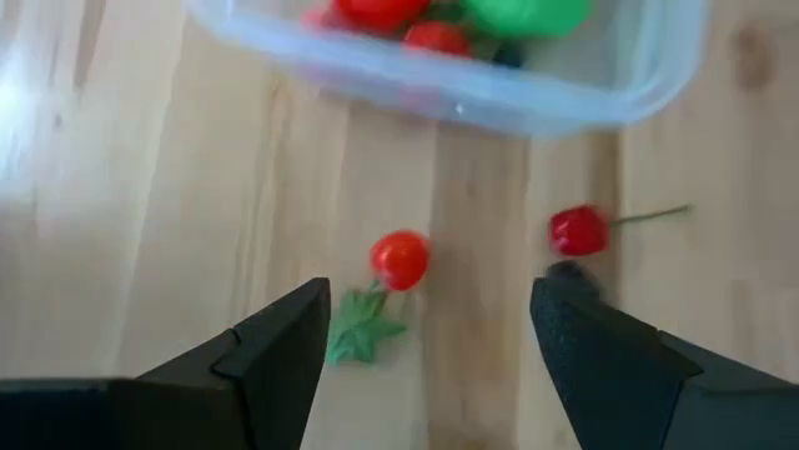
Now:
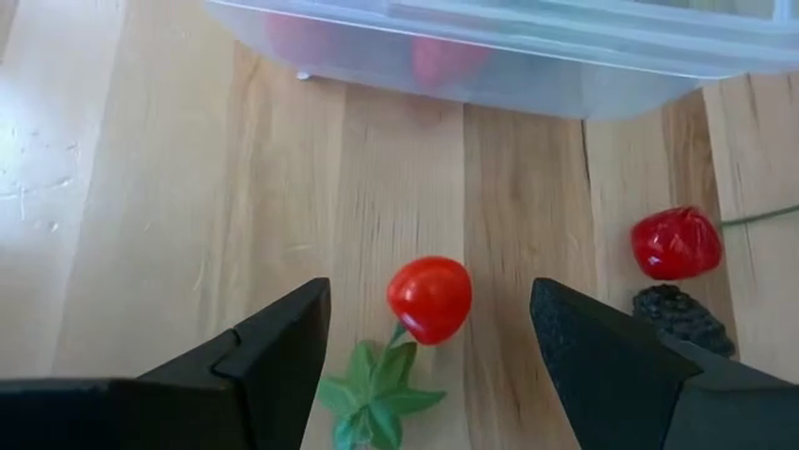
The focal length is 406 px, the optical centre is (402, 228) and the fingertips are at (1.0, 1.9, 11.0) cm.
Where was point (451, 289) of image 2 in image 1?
[415, 253]
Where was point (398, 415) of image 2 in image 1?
[373, 338]
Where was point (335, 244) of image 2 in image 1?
[335, 219]
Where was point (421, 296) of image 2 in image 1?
[394, 259]
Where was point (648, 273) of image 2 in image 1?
[558, 250]
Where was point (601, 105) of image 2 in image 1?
[537, 129]
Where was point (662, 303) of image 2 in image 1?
[566, 272]
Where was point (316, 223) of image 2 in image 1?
[322, 202]
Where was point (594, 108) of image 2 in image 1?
[534, 130]
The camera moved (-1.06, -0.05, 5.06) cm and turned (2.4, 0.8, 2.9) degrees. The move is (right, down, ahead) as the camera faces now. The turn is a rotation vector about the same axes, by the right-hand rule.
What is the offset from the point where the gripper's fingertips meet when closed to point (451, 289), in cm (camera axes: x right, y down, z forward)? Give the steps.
Same point in image 1: (415, 253)
Lens distortion: small
Corrected for the turn = (415, 253) rotated by (-2.4, -0.8, -2.9) degrees = (411, 270)
Disparity in x = 411 - 451 = -40 px
Pixels from centre = 411 - 402 = 9 px
Depth = (focal length × move right - pixels from centre × move ahead) / disparity = (406 × (-1.06) - 9 × 5.06) / (-40) = (-430.36 - 45.54) / (-40) = -475.9 / (-40) = 11.9 cm
Right of the camera = (x - centre x) × depth / focal length = (451 - 402) × 11.9 / 406 = 1.4 cm
Down from the camera = (y - centre y) × depth / focal length = (289 - 228) × 11.9 / 406 = 1.8 cm
Offset = (right, down, depth) - fingertips = (1.4, 1.8, 11.9) - (1.0, 1.9, 11.0) = (0.4, -0.1, 0.9) cm
Between the fingers? maybe
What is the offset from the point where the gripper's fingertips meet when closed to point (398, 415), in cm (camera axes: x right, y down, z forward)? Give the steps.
Same point in image 1: (373, 338)
Lens distortion: small
Corrected for the turn = (373, 338) rotated by (-2.4, -0.8, -2.9) degrees = (373, 358)
Disparity in y = 358 - 415 = -57 px
Pixels from centre = 358 - 228 = 130 px
Depth = (focal length × move down - pixels from centre × move ahead) / disparity = (406 × (-0.05) - 130 × 5.06) / (-57) = (-20.3 - 657.8) / (-57) = -678.1 / (-57) = 11.9 cm
Right of the camera = (x - centre x) × depth / focal length = (398 - 402) × 11.9 / 406 = -0.1 cm
Down from the camera = (y - centre y) × depth / focal length = (415 - 228) × 11.9 / 406 = 5.5 cm
Offset = (right, down, depth) - fingertips = (-0.1, 5.5, 11.9) - (1.0, 1.9, 11.0) = (-1.1, 3.6, 0.9) cm
Between the fingers? no
